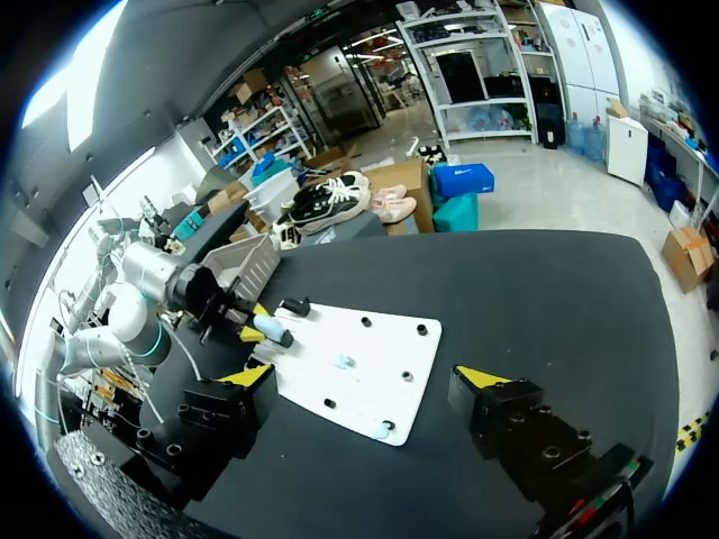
- How much extra depth does point <330, 467> have over point <206, 390> in centimeters? Number only.
= 15.3
- distance from point <330, 467> to point <330, 403> in centimeters? Number only.
= 8.4
- Determine whether point <223, 125> is located at a distance greater than 700 cm from the camera. (Y/N)
= N.
- How far from the camera would you say point <366, 465> is in centimeters? Number only.
= 20.4
